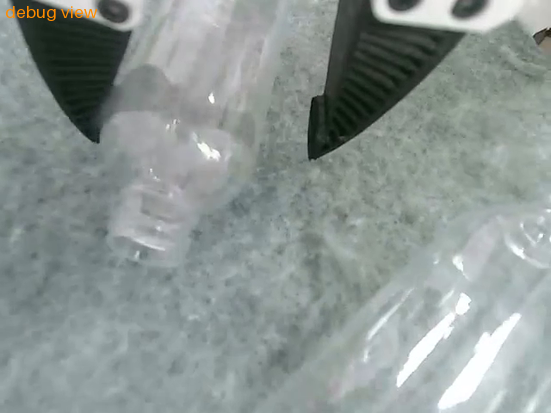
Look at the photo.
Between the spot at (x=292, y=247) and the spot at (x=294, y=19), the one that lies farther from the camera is the spot at (x=294, y=19).
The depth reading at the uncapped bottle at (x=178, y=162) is 124 mm.
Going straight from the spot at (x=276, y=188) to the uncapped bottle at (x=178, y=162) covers 36 mm.
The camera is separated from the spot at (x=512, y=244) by 137 mm.
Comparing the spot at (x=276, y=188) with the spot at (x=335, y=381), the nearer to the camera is the spot at (x=335, y=381).
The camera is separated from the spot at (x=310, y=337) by 116 mm.
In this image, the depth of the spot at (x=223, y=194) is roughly 131 mm.
